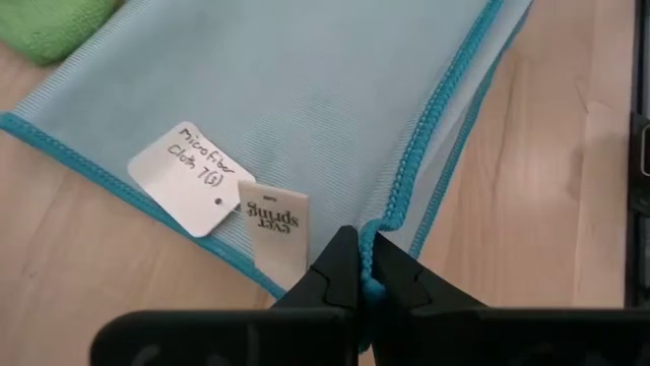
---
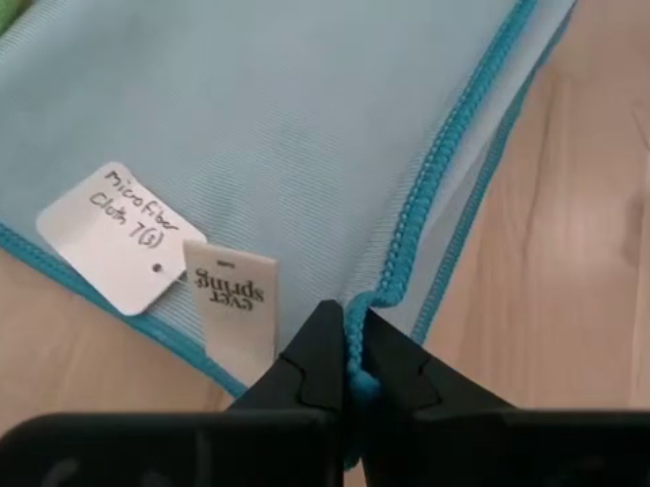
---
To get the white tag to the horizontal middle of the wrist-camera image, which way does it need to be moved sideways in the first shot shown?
right
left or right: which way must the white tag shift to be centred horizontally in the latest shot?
right
